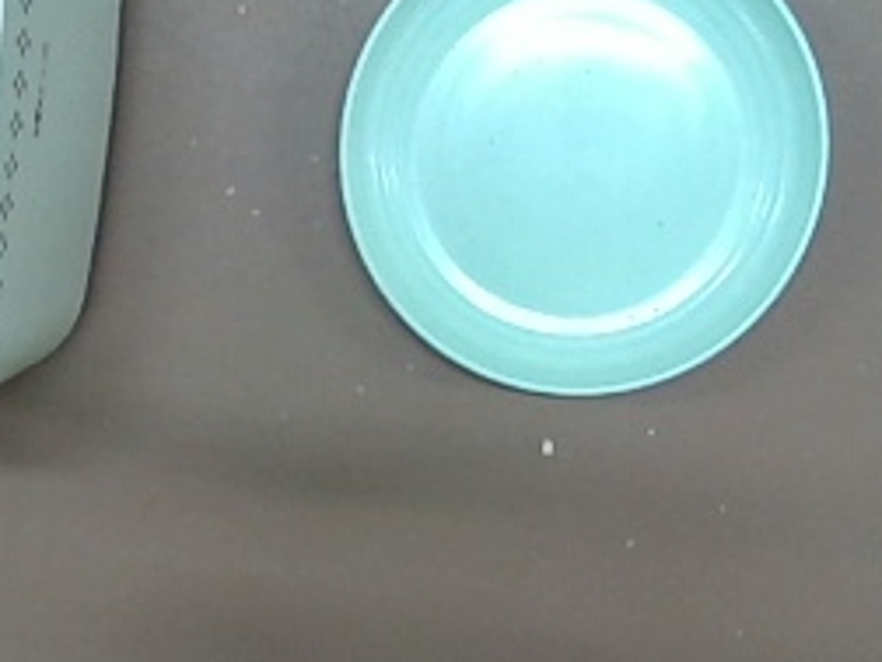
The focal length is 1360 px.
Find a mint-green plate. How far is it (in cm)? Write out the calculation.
Location: (589, 99)
Edge pixels: (341, 150), (827, 150)
Span in pixels = 827 − 341 = 486 px
Physical span ≈ 19.9 cm
Distance from the camera = focal length × physical span / span in pixels = 1360 × 19.9 / 486 = 55.7 cm
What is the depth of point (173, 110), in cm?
57.9
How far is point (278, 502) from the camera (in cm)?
61.1
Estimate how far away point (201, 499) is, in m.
0.61
